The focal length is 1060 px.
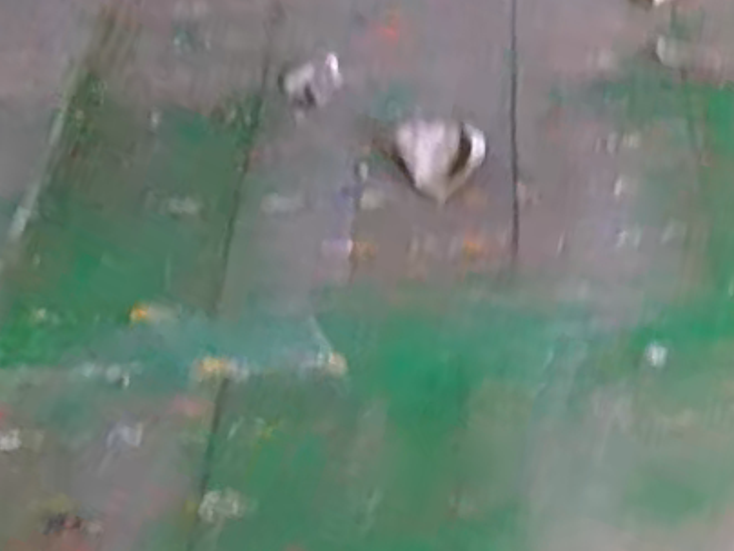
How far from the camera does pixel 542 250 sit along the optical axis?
0.754 metres

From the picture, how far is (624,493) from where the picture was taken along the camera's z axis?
0.615 metres

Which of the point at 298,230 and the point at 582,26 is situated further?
the point at 582,26

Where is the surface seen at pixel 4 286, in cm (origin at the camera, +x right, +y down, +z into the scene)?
(-26.4, 0.8, 81.6)

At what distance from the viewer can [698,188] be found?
77.1cm

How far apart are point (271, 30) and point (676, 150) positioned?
393mm

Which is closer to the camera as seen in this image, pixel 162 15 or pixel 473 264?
pixel 473 264

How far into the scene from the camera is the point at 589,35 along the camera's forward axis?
910mm

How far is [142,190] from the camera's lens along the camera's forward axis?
2.840ft

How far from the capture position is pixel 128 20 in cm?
101.6

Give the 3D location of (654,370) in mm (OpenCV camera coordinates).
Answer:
(186, 61, 672)

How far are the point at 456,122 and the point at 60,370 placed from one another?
34.1 centimetres

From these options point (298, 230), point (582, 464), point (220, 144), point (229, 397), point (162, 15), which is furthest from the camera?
point (162, 15)

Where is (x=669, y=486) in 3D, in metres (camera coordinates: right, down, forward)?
(0.179, 0.125, 0.615)

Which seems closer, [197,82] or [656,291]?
[656,291]

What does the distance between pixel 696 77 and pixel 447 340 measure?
0.334 m

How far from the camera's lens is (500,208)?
0.786 metres

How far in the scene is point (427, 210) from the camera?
0.794 metres

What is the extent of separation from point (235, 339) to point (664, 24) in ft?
1.527

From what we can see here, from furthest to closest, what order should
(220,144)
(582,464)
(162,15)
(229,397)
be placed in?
(162,15) → (220,144) → (229,397) → (582,464)

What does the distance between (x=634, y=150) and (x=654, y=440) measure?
262 mm

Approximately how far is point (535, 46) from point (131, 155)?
0.354 metres

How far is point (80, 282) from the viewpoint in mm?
801
